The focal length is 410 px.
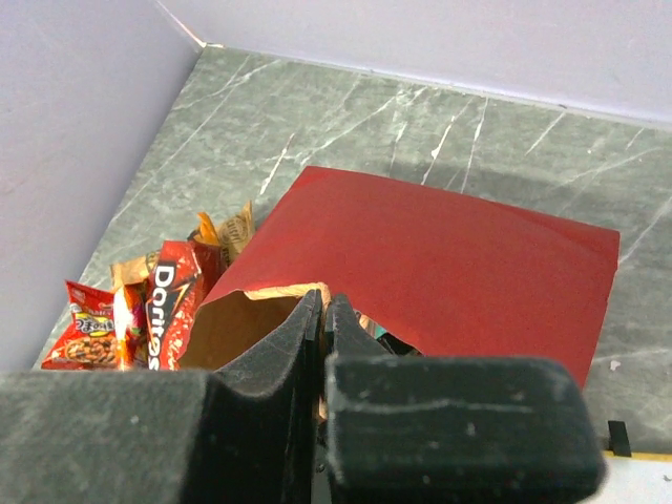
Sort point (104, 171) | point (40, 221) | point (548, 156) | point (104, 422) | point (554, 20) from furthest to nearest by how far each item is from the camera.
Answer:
point (104, 171)
point (40, 221)
point (548, 156)
point (554, 20)
point (104, 422)

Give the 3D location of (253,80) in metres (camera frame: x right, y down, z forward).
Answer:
(-0.151, -0.283, 0.690)

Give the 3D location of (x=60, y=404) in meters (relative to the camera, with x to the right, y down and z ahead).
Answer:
(-0.023, 0.012, 0.032)

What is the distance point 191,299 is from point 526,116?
1.484 feet

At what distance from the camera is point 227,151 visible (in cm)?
66.7

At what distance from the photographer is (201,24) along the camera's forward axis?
2.359 feet

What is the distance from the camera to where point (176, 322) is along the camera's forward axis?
0.470m

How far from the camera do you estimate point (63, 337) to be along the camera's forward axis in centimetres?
55.3

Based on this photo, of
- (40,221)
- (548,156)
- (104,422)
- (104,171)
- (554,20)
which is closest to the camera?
(104,422)

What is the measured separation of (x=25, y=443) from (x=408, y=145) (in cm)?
54.9

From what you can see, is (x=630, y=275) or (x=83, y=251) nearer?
(x=630, y=275)

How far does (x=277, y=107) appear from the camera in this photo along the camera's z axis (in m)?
0.652

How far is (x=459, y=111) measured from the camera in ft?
1.743

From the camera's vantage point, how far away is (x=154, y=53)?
28.55 inches

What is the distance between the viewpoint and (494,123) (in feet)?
1.674

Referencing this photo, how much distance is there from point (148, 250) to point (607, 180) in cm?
65.2

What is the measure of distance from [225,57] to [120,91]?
189 millimetres

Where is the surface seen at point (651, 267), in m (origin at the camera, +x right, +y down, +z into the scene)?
(0.308, 0.018, 0.408)

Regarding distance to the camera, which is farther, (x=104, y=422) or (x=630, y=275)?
(x=630, y=275)

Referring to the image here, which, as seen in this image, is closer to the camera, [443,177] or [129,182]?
[443,177]

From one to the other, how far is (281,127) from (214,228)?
20.0 centimetres

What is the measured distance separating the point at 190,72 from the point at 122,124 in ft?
0.534

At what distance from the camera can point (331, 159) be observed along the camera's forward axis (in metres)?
0.587
